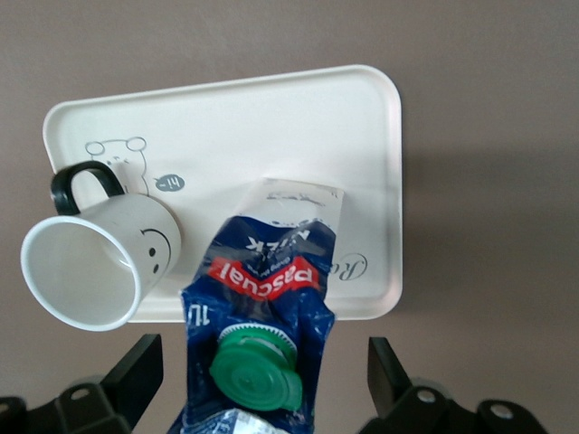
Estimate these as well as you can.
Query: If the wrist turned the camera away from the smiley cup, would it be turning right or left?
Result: right
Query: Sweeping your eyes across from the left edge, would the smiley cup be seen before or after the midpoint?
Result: before
